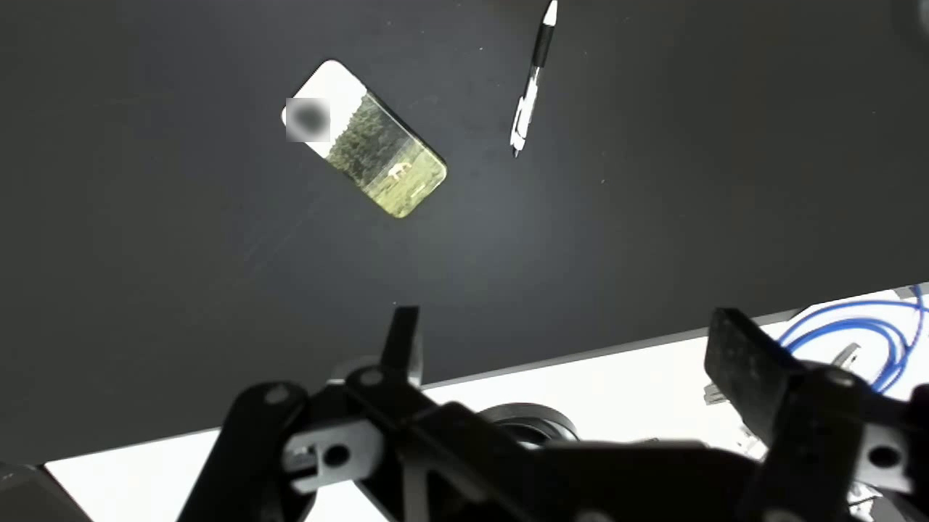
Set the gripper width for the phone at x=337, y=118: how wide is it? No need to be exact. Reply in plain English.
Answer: 75 millimeters
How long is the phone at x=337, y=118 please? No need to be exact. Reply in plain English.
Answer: Around 149 millimeters, longest side.
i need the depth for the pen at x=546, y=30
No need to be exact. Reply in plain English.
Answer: It's roughly 461 millimeters from the lens.
